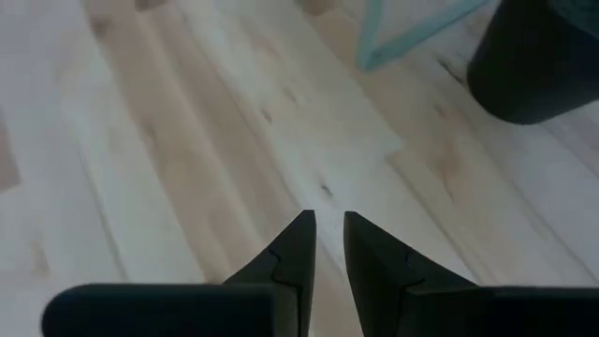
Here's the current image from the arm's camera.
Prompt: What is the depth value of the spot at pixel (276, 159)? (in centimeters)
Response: Roughly 23.5 centimeters.

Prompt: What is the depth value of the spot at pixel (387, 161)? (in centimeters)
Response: Roughly 23.6 centimeters.

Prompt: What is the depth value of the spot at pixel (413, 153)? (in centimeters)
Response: Roughly 23.9 centimeters.

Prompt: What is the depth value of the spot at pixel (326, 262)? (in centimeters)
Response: Roughly 20.8 centimeters.

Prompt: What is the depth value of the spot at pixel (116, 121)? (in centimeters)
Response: Roughly 24.4 centimeters.

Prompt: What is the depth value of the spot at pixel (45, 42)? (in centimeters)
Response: Roughly 27.2 centimeters.

